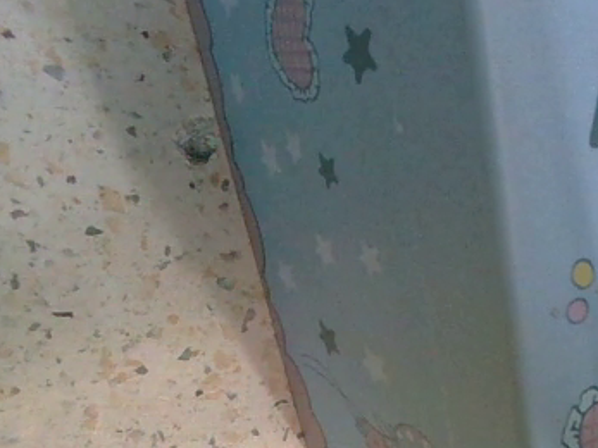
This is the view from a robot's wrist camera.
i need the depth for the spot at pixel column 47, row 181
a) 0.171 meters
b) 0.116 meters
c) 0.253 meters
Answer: b) 0.116 meters
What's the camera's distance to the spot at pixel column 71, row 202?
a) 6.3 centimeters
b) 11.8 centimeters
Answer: b) 11.8 centimeters
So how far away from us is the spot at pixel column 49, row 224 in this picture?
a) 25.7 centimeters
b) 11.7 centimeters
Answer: b) 11.7 centimeters
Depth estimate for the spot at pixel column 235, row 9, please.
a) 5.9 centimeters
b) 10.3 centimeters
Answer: b) 10.3 centimeters
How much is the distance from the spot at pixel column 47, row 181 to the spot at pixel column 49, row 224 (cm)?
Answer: 0.7 centimeters.
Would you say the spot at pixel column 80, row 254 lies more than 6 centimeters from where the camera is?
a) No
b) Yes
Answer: b) Yes
